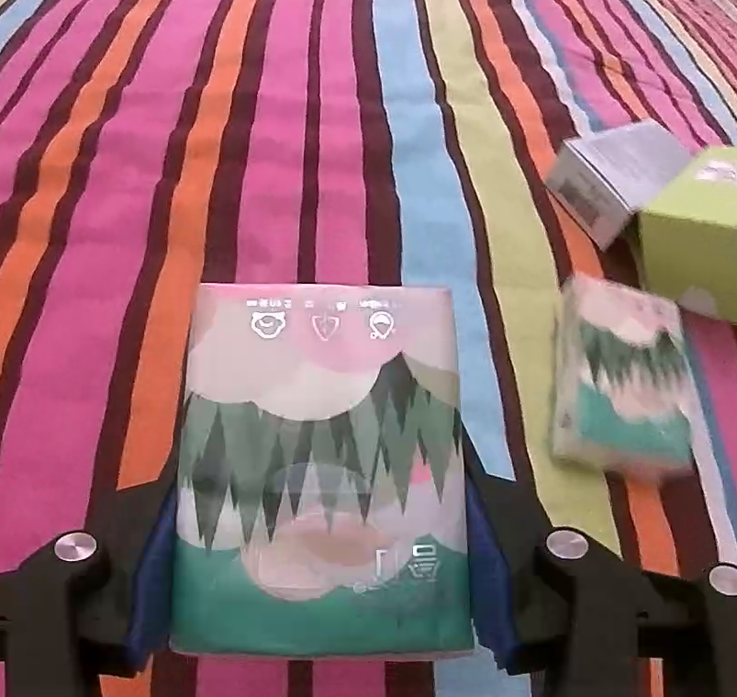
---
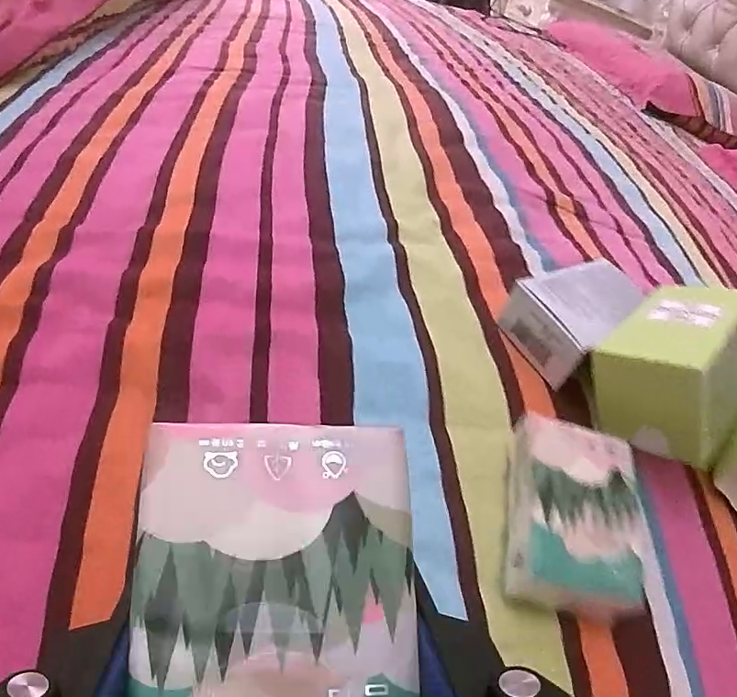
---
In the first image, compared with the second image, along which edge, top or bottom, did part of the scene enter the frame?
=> bottom
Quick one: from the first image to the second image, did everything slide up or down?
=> down
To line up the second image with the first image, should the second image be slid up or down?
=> up
